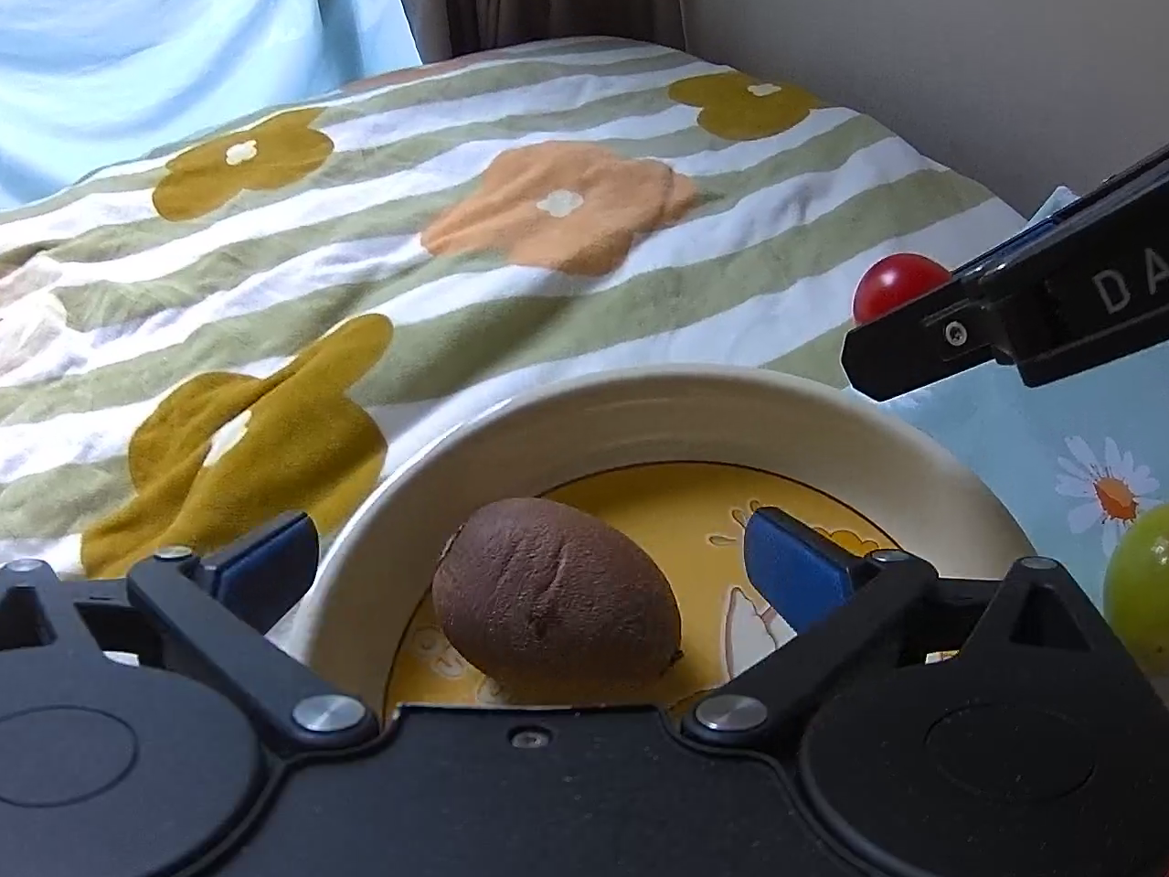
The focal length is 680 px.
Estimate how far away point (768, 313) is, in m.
0.55
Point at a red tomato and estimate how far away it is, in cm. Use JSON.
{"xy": [898, 279], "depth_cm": 14.9}
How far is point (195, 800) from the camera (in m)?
0.04
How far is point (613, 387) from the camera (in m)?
0.21
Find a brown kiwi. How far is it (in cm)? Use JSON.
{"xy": [548, 601], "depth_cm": 15.1}
